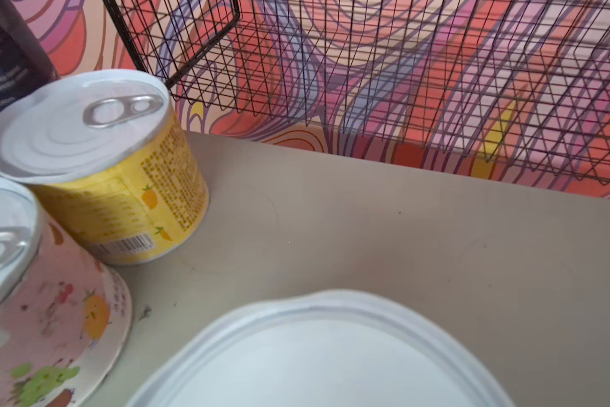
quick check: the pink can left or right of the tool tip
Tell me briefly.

I'm going with left.

